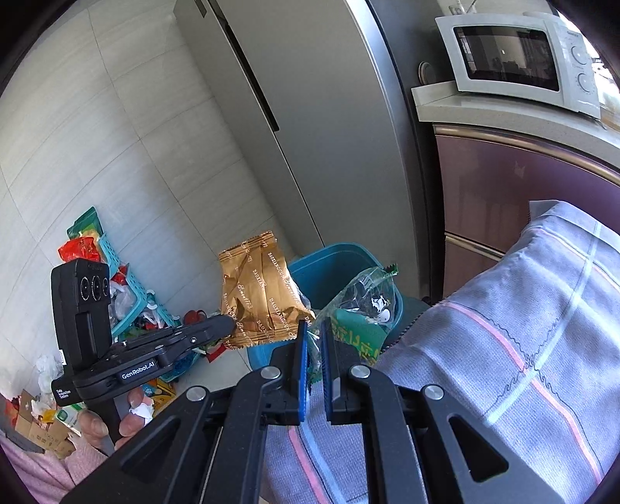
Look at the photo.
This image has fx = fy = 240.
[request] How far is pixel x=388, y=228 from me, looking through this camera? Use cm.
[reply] 69.1
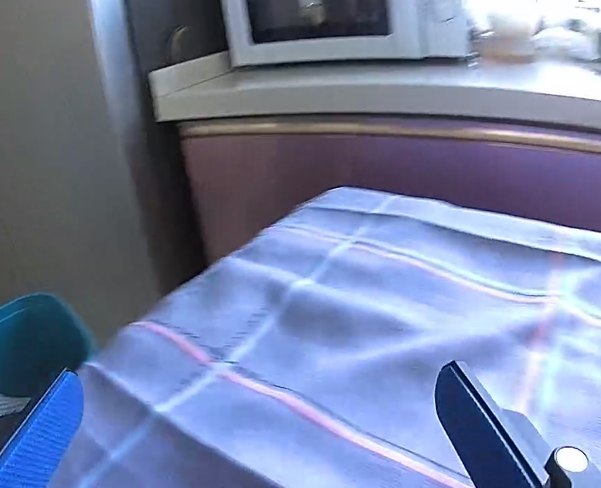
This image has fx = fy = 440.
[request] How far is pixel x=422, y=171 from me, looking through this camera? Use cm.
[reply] 60.2
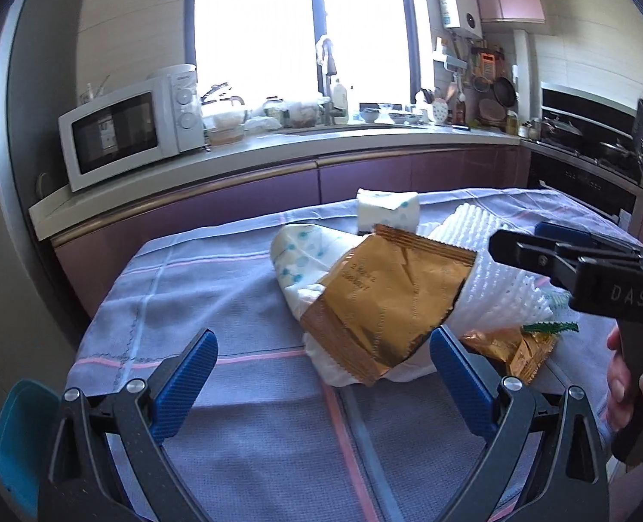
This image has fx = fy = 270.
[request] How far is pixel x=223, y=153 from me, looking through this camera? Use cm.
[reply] 58.3
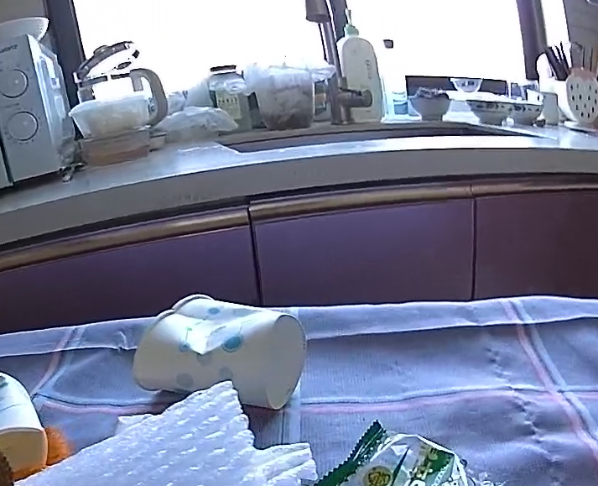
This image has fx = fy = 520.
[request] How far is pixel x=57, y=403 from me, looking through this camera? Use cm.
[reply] 29.0
